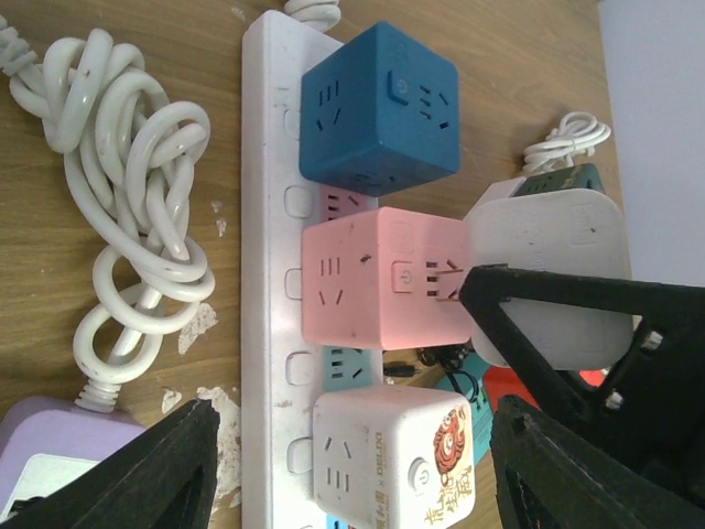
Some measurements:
- After turning the picture upside down, would the white plug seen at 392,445 end up nearer the top edge than the blue block seen at 380,123?
(A) yes
(B) no
- (A)
- Would a line sliding down from the top of the photo reach the pink block seen at 382,281 before the white plug?
(A) yes
(B) no
- (A)
- If a banner gradually covered the image from the bottom up, which of the blue block seen at 380,123 or the pink block seen at 382,281 would be hidden first?
(A) the blue block
(B) the pink block
- (B)
